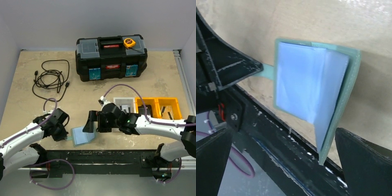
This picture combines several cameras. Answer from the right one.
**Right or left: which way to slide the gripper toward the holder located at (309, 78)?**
Right.

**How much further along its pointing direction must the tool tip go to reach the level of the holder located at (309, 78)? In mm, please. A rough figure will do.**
Roughly 90 millimetres.

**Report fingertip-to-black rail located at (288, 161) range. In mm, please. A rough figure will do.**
Roughly 162 millimetres.

